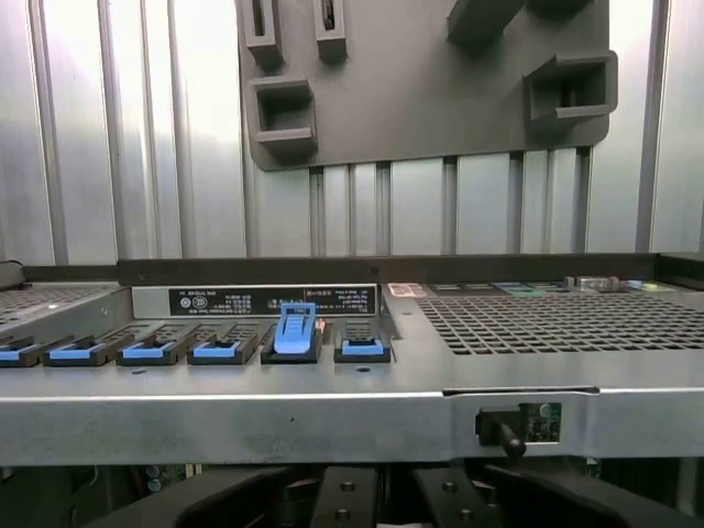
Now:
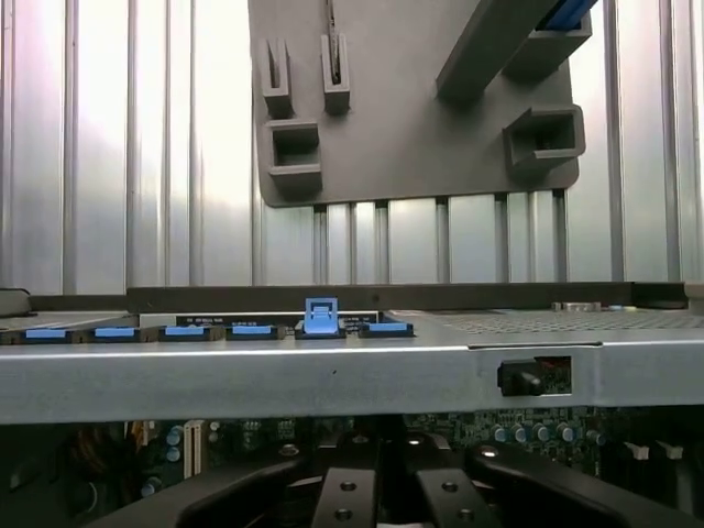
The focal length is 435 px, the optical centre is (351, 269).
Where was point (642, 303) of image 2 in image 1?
[666, 278]
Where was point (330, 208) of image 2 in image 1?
[327, 170]
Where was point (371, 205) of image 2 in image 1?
[372, 166]
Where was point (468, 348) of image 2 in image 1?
[442, 394]
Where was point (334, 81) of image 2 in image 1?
[327, 26]
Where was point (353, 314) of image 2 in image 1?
[350, 286]
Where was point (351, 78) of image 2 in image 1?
[347, 21]
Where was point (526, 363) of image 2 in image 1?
[508, 411]
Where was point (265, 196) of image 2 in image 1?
[255, 158]
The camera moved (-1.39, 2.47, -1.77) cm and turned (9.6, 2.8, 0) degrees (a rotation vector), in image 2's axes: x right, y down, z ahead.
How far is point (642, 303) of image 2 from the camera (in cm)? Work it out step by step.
Match in image 1: (666, 278)
Lens distortion: small
Without the rotation = (666, 278) rotated by (-9.6, -2.8, 0) degrees = (640, 350)
Shift in y = 350 - 303 = 47 px
Pixels from centre = 350 - 269 = 81 px
Depth = (focal length * move down - pixels from centre * move ahead) / shift = (435 * 2.47 - 81 * (-1.77)) / 47 = (1074.45 - (-143.37)) / 47 = 1217.82 / 47 = 25.9 cm
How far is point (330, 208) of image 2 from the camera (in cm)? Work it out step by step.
Match in image 1: (327, 170)
Lens distortion: small
Without the rotation = (327, 170) rotated by (-9.6, -2.8, 0) degrees = (306, 244)
Shift in y = 244 - 208 = 36 px
Pixels from centre = 244 - 269 = -25 px
Depth = (focal length * move down - pixels from centre * move ahead) / shift = (435 * 2.47 - (-25) * (-1.77)) / 36 = (1074.45 - 44.25) / 36 = 1030.2 / 36 = 28.6 cm
